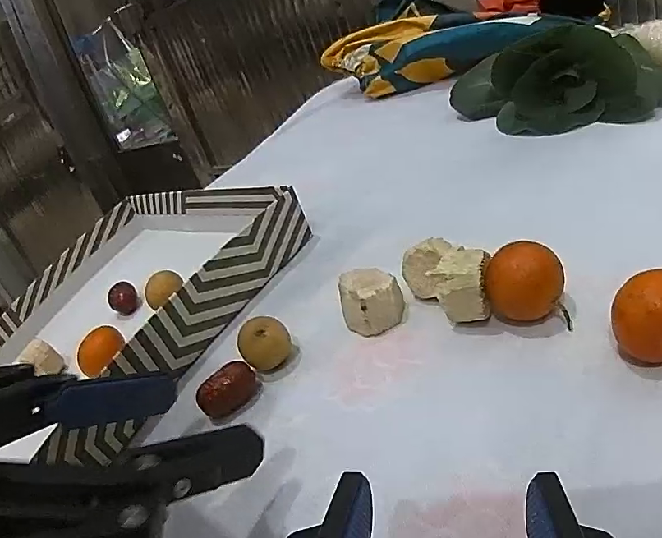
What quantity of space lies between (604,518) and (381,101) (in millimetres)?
466

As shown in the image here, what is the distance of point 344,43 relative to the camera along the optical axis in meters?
0.53

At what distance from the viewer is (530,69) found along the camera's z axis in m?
0.33

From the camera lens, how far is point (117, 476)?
0.387 feet

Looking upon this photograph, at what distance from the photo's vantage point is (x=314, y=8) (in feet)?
2.56

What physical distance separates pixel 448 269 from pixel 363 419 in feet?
0.22

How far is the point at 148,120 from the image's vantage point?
1.88 m

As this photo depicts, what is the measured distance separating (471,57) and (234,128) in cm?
75.8

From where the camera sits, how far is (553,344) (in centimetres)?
18.0

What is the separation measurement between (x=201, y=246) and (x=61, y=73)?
5.844ft

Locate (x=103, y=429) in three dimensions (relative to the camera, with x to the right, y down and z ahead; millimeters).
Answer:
(-113, 70, 219)

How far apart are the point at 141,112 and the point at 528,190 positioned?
6.711 feet

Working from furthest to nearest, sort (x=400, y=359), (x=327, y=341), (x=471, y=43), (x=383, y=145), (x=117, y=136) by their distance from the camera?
(x=117, y=136) > (x=471, y=43) > (x=383, y=145) > (x=327, y=341) > (x=400, y=359)

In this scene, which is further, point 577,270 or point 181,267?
point 181,267

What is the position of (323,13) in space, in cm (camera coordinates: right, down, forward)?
(-3.3, -42.9, 77.5)

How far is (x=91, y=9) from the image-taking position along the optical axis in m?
1.64

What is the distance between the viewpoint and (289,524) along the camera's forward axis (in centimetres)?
16.1

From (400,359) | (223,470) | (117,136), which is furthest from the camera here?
(117,136)

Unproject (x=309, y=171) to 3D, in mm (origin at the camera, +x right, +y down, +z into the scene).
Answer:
(-20, -80, 411)

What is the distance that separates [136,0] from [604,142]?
1.14 m

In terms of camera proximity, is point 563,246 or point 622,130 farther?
point 622,130

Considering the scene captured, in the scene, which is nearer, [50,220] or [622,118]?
[622,118]

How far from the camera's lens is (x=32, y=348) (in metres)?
0.30
